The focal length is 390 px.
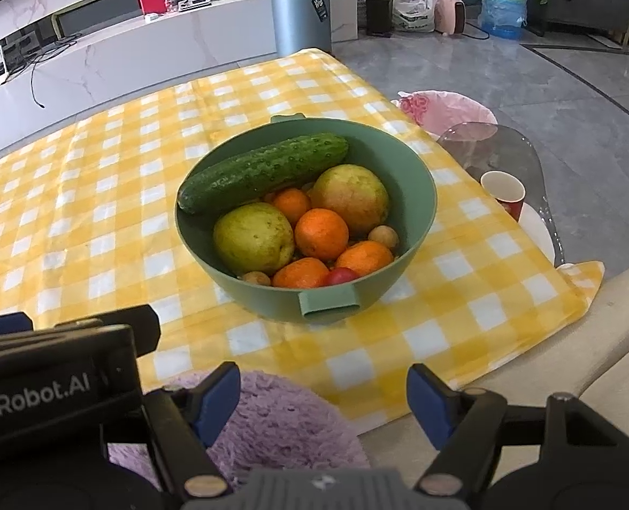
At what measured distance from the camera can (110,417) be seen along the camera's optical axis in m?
0.072

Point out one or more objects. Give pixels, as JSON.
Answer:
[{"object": "bowl", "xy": [424, 216]}]

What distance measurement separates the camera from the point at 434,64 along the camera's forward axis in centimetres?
160.1

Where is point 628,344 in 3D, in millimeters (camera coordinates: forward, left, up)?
(284, -293, -79)

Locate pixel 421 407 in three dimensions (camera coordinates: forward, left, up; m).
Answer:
(0.109, -0.031, -0.044)

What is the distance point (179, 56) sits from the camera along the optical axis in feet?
5.089

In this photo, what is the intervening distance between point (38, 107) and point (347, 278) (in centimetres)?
181.4

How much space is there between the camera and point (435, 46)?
5.714ft

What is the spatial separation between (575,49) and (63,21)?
287.4 centimetres

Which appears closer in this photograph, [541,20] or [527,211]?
[527,211]

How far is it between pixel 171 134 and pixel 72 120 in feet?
4.531

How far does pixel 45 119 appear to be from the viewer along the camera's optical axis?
1.448m

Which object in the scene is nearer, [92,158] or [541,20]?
[92,158]

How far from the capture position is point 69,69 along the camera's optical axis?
136.2 cm

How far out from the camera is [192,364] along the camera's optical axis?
286mm

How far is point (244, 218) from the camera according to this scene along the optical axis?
0.985 ft

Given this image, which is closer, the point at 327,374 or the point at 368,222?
the point at 327,374

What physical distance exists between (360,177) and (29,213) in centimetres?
43.0
